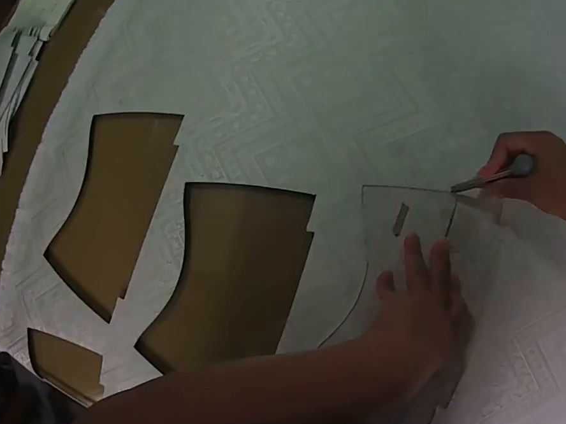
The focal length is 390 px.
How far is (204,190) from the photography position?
1.537ft

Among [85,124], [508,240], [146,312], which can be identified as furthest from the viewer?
[85,124]

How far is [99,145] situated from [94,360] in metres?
0.294

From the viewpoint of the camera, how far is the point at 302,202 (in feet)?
1.443

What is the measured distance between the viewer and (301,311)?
0.415 m

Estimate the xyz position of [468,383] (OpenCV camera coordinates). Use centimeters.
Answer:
(19.9, 18.9, 36.5)

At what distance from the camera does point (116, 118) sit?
1.703ft

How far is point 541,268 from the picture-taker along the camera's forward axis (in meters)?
0.368

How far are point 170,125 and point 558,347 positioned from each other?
0.555 metres

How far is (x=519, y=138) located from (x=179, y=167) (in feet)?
1.262

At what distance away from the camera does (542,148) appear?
0.294 m

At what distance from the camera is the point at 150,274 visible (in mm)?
462

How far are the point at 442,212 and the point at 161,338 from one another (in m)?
0.363

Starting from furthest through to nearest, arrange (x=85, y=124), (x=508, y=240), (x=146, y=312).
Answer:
(x=85, y=124)
(x=146, y=312)
(x=508, y=240)

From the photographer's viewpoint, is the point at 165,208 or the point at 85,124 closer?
the point at 165,208

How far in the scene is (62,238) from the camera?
50.8 centimetres

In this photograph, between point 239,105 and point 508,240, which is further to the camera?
point 239,105

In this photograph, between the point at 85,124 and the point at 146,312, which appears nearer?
the point at 146,312

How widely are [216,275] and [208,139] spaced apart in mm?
165

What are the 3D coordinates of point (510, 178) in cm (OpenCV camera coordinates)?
(21.2, -3.6, 32.4)

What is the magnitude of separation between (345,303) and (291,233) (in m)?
0.097

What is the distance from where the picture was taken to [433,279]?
1.209ft

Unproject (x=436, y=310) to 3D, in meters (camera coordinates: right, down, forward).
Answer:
(0.140, 0.091, 0.333)
